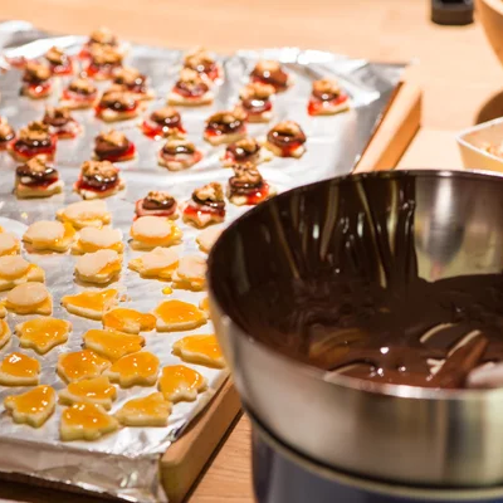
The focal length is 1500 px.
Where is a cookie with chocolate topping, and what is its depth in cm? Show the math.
Pixel: (98, 180)
Endpoints: (73, 186), (120, 175)
Size in the image = √((120 − 73)² + (186 − 175)²) = 48 px
Physical size ≈ 3.9 cm
Depth = focal length × physical size ÷ size in the image = 1500 × 3.9 ÷ 48 = 121.9 cm
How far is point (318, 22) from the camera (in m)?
1.54
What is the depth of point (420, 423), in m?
0.72
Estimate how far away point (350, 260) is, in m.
0.86
